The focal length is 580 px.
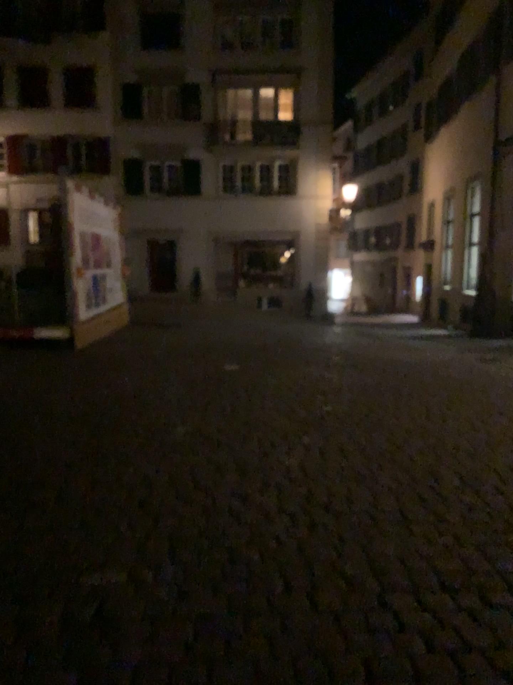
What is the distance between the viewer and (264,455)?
13.6 feet

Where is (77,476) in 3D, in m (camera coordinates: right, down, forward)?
(-1.11, 0.88, 3.61)

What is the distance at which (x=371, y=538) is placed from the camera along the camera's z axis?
2926mm

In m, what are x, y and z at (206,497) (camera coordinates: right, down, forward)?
(-0.29, 0.95, 3.36)

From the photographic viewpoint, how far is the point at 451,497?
3438 mm

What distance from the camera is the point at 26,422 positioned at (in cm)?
462

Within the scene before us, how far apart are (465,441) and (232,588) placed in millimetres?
2675

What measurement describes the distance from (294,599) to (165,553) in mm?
684

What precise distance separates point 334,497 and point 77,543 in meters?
1.47

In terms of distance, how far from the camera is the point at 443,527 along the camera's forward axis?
3059 mm

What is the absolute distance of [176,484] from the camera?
3549 mm

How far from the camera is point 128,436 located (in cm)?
443

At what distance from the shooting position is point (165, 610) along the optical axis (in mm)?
2283

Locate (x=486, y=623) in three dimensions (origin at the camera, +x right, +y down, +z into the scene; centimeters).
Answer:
(90, 113, 226)

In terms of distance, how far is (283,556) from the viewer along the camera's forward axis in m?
2.72
